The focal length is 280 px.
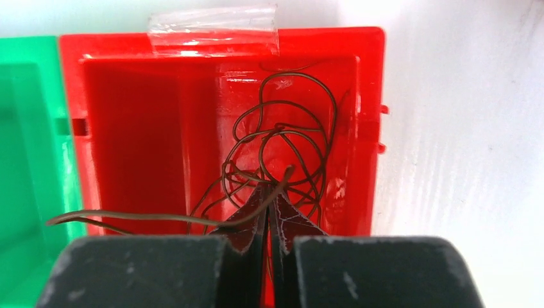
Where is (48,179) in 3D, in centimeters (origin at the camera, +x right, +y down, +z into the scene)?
(-16.7, 1.8, 20.6)

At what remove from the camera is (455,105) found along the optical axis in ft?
0.534

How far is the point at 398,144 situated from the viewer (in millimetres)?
171

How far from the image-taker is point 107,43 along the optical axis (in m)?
0.101

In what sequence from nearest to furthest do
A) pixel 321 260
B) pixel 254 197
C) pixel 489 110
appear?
pixel 321 260 < pixel 254 197 < pixel 489 110

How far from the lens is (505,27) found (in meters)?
0.151

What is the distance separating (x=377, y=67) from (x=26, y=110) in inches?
9.18

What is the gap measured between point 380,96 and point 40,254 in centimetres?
26.6

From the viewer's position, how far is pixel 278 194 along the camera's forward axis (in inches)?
4.77

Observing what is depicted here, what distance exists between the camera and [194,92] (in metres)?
0.172

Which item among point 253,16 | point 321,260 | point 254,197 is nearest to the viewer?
point 321,260

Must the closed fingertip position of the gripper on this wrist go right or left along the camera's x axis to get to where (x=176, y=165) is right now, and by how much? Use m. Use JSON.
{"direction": "left", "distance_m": 0.058}

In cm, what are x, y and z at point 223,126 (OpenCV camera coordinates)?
(-3.0, -1.9, 17.7)

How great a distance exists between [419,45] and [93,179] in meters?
0.180

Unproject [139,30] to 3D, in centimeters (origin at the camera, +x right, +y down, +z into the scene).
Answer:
(-8.4, -8.0, 17.7)

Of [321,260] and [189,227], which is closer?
[321,260]

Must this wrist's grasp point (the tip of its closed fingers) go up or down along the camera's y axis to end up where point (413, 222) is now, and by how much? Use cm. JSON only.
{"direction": "down", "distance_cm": 2.8}

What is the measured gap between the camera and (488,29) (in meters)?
0.152

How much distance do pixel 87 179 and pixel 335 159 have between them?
0.128m

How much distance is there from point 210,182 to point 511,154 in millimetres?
187

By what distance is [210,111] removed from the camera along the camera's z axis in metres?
0.176

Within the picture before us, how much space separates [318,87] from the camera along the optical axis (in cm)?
16.4

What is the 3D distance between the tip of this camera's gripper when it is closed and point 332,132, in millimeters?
52

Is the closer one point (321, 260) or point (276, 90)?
point (321, 260)

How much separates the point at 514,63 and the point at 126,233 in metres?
0.225

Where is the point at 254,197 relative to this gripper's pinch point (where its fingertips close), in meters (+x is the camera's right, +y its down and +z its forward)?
(-0.005, 0.001, -0.035)
